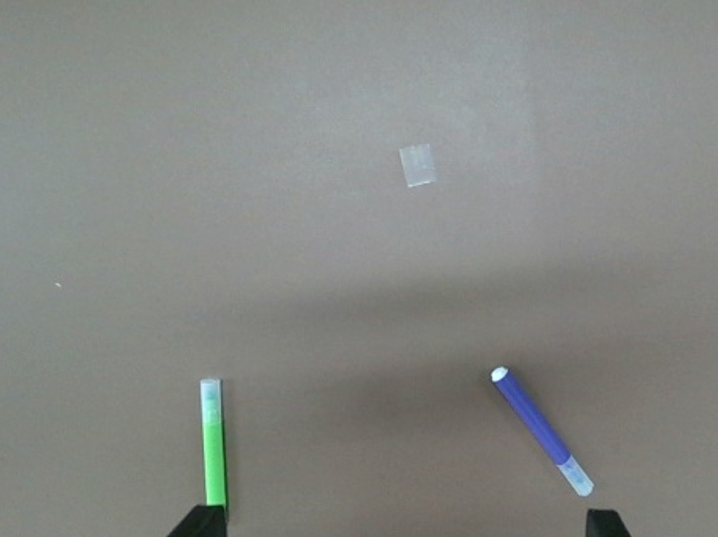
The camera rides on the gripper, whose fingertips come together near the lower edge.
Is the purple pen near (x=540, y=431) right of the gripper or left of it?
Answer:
right
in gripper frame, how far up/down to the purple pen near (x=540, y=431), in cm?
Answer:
8.2 centimeters down
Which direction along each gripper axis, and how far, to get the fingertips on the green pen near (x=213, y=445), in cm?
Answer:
18.8 centimeters left, 9.7 centimeters down, 34.0 centimeters forward
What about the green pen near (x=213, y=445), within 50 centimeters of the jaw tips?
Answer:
yep
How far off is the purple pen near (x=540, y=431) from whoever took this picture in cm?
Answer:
50.3 centimeters
